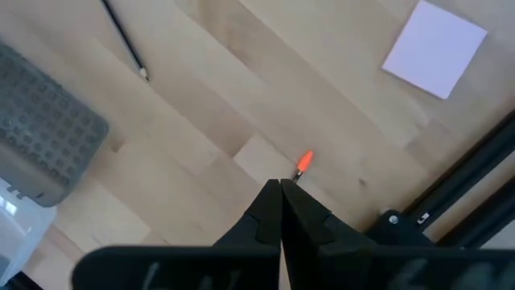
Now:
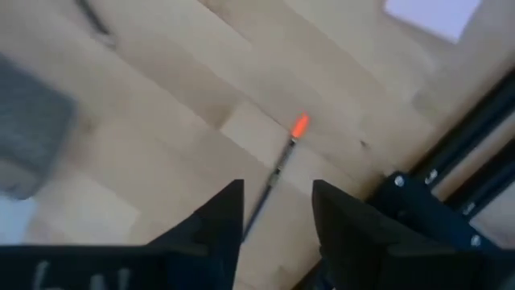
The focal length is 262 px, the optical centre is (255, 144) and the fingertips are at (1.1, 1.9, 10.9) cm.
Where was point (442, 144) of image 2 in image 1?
[433, 189]
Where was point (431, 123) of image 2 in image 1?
[424, 169]
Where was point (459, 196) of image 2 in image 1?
[449, 239]
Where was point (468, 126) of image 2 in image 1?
[457, 175]
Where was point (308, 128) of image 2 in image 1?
[312, 163]
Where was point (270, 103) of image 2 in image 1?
[280, 138]
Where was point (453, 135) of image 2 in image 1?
[444, 181]
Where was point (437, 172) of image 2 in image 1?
[428, 214]
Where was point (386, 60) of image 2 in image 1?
[384, 110]
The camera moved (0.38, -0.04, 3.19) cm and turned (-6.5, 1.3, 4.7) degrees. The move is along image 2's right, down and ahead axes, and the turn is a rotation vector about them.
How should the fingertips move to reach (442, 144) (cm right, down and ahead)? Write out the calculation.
In image 1: (433, 189)
Lens distortion: small
With the camera's turn undone = (433, 189) rotated by (6.5, -1.3, -4.7) degrees = (425, 144)
Disparity in x = 425 − 442 = -17 px
Pixels from centre = 425 − 255 = 170 px
Depth = (focal length × move right − pixels from centre × move ahead) ÷ disparity = (262 × 0.38 − 170 × 3.19) ÷ (-17) = (99.56 − 542.3) ÷ (-17) = -442.74 ÷ (-17) = 26.0 cm
Right of the camera ≈ 18.8 cm
Down from the camera ≈ 0.0 cm
Offset = (right, down, depth) − fingertips = (18.8, 0.0, 26.0) − (1.1, 1.9, 10.9) = (17.7, -1.9, 15.1) cm
Between the fingers? no
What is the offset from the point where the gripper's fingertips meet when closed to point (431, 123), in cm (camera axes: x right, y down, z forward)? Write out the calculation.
In image 1: (424, 169)
Lens distortion: small
With the camera's turn undone = (424, 169) rotated by (6.5, -1.3, -4.7) degrees = (416, 126)
Disparity in x = 416 − 431 = -15 px
Pixels from centre = 416 − 255 = 161 px
Depth = (focal length × move right − pixels from centre × move ahead) ÷ disparity = (262 × 0.38 − 161 × 3.19) ÷ (-15) = (99.56 − 513.59) ÷ (-15) = -414.03 ÷ (-15) = 27.6 cm
Right of the camera ≈ 18.8 cm
Down from the camera ≈ -2.3 cm
Offset = (right, down, depth) − fingertips = (18.8, -2.3, 27.6) − (1.1, 1.9, 10.9) = (17.7, -4.2, 16.7) cm
Between the fingers? no
